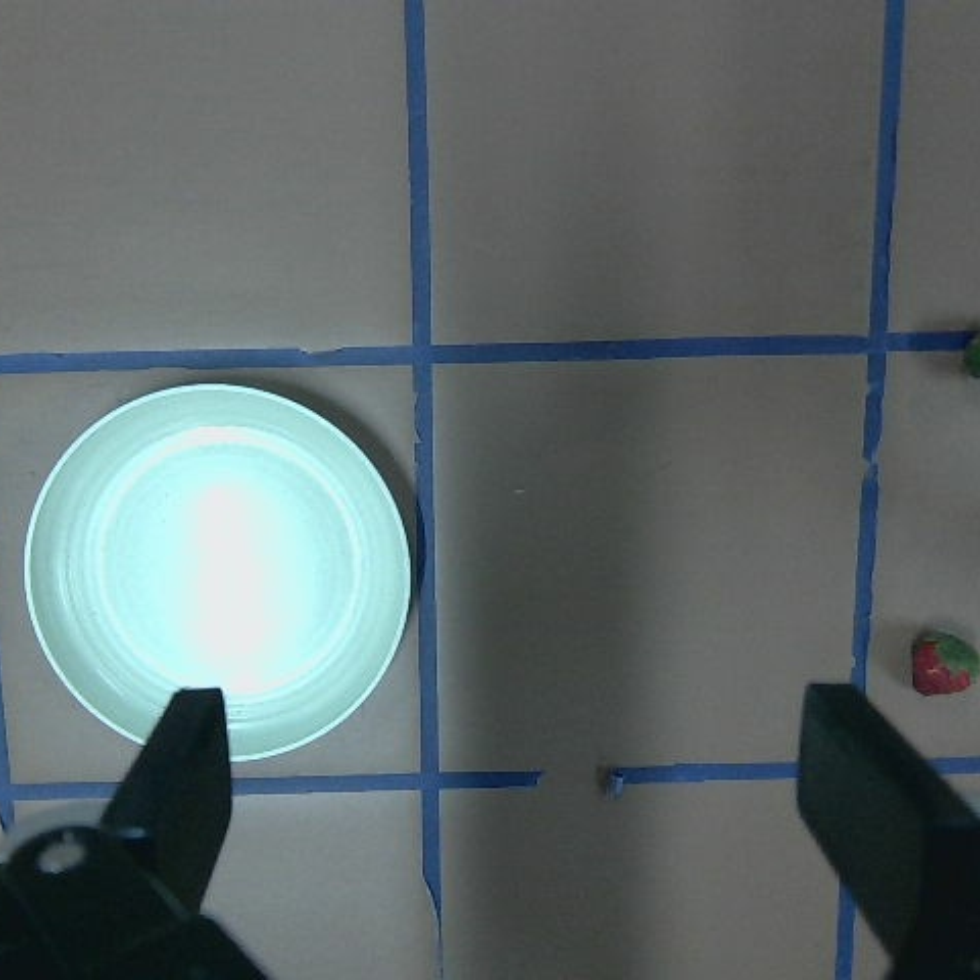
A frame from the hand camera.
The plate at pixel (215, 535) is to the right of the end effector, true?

no

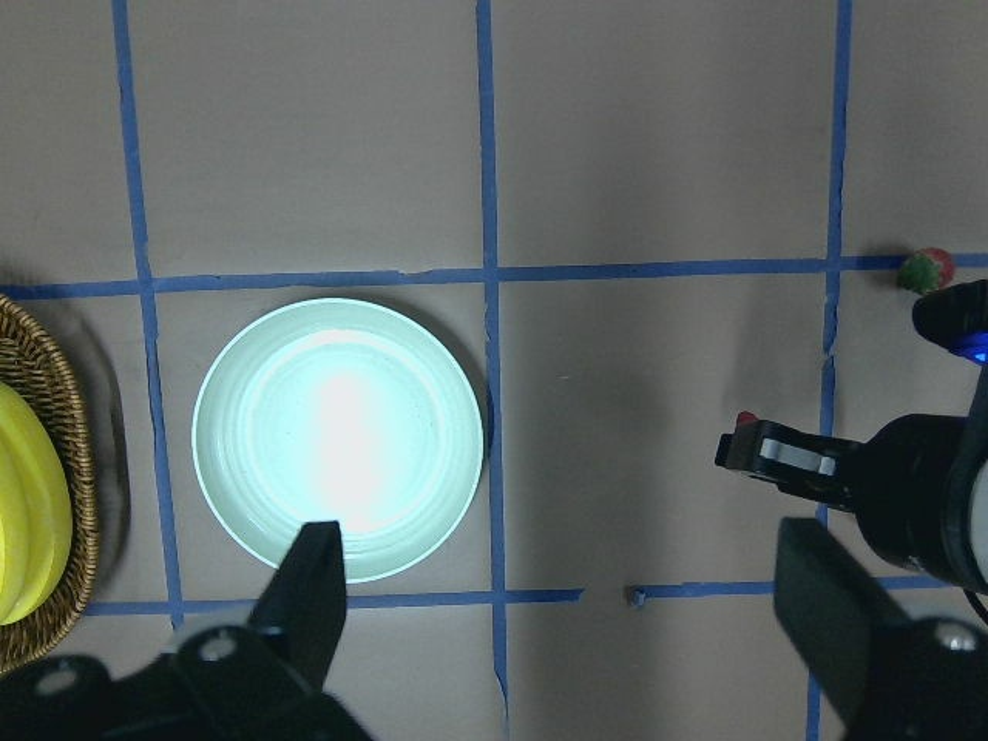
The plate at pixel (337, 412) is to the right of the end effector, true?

no

